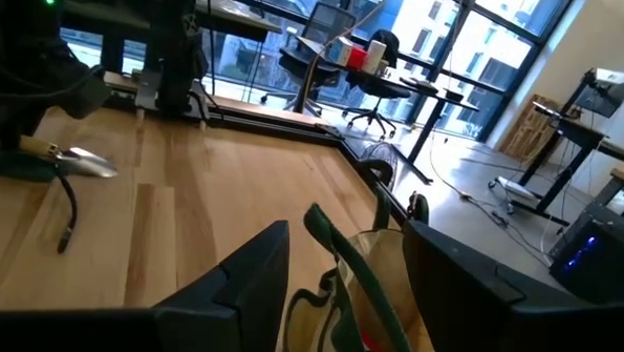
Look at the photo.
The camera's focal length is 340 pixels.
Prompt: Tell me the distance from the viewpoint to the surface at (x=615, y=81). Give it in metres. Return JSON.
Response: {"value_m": 2.640}

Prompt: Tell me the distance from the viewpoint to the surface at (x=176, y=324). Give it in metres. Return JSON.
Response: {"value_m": 0.037}

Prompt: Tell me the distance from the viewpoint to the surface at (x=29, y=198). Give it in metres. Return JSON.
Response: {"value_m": 0.362}

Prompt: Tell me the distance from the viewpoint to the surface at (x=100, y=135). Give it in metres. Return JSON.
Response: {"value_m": 0.507}

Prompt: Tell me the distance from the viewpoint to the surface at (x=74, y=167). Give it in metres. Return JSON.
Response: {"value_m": 0.417}

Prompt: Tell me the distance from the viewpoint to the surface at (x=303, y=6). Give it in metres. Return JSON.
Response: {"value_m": 3.349}

